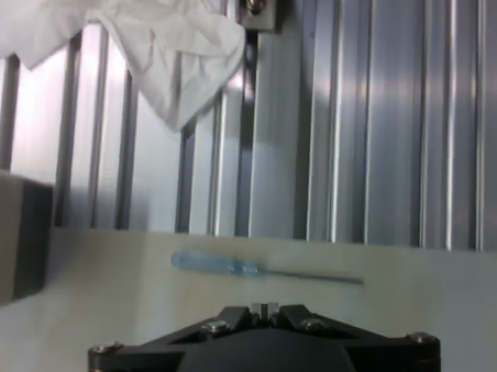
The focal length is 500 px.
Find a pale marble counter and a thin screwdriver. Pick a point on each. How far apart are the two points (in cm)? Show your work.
Pale marble counter: at (490, 311), depth ≈ 33.6 cm
Thin screwdriver: at (262, 270), depth ≈ 33.1 cm
Difference across the image ≈ 15.6 cm
Depth difference = 33.6 - 33.1 = 0.5 cm
Total distance = sqrt(difference across the image^2 + depth difference^2) = sqrt(15.6^2 + 0.5^2) = 15.6 cm
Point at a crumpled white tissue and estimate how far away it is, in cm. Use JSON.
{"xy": [128, 37], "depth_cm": 33.5}
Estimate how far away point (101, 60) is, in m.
0.338
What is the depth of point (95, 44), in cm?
33.9
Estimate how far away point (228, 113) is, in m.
0.340
